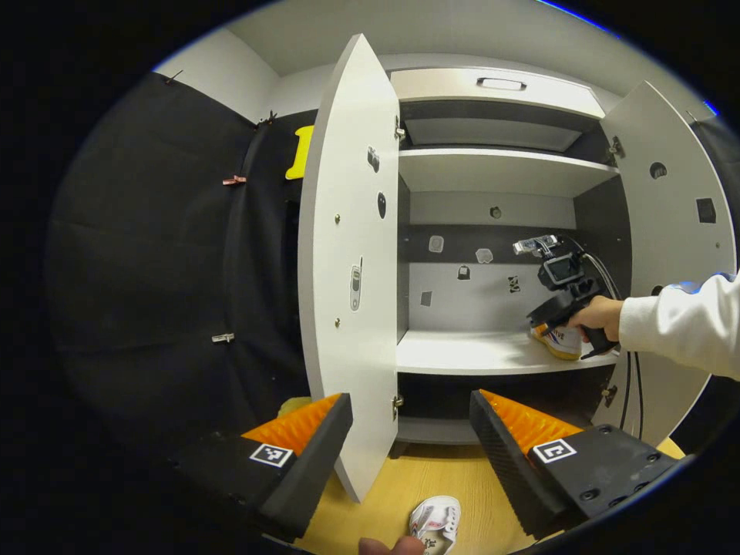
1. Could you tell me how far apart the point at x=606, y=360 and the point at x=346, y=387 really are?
0.479 metres
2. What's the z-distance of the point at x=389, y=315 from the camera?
0.378 metres
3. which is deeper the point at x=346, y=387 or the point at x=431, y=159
the point at x=431, y=159
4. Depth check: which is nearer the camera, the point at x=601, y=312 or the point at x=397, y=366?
the point at x=601, y=312
